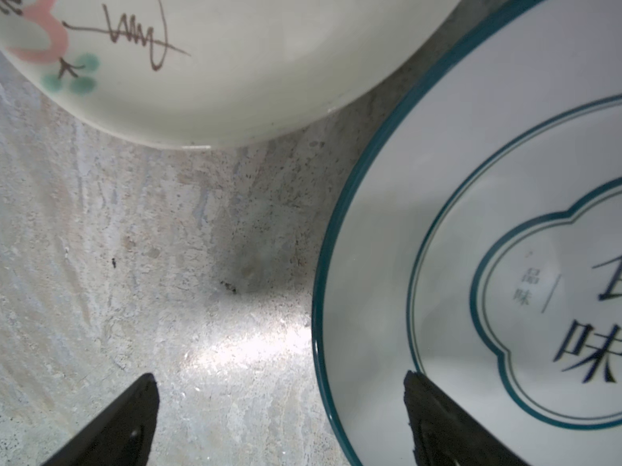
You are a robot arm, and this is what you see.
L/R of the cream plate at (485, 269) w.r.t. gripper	right
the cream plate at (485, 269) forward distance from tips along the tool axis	0.9 inches
